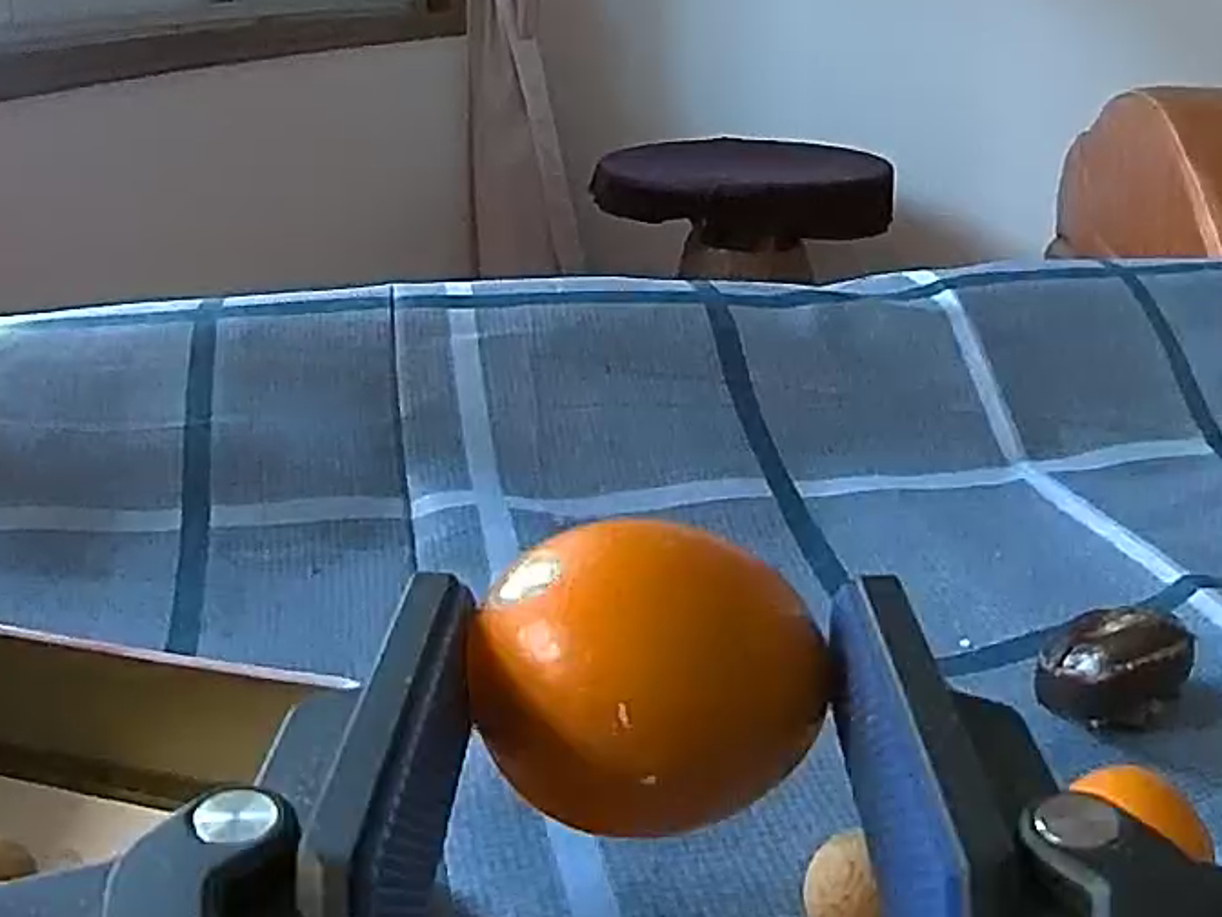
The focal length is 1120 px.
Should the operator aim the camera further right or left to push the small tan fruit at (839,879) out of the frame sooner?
left
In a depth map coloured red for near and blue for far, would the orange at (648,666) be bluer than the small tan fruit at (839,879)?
no
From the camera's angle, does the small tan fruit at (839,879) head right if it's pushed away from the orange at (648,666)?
yes
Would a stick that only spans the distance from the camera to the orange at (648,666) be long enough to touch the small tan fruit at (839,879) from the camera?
no
